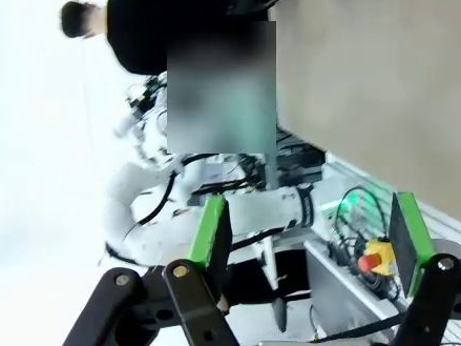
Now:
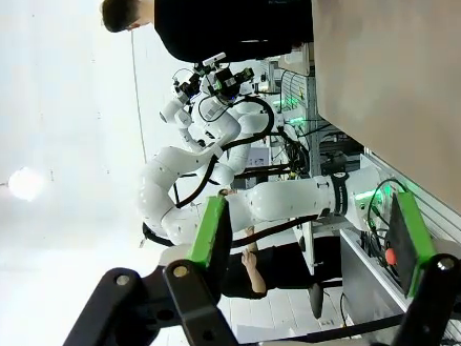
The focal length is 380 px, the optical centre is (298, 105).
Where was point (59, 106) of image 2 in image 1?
[9, 127]
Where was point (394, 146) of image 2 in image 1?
[365, 153]
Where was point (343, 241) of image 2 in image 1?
[309, 253]
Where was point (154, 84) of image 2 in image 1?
[104, 102]
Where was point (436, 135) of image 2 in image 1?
[413, 138]
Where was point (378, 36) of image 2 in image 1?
[345, 43]
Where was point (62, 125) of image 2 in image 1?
[12, 146]
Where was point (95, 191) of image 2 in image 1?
[48, 214]
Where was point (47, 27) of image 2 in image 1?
out of view
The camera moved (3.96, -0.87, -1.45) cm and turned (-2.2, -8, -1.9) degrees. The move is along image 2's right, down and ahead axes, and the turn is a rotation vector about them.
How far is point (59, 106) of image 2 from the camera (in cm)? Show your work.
Match in image 1: (9, 127)
Lens distortion: too large to triangulate
Estimated depth ~ 415.9 cm
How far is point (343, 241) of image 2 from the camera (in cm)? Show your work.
Match in image 1: (309, 253)
Lens distortion: too large to triangulate
Estimated depth ~ 131.4 cm
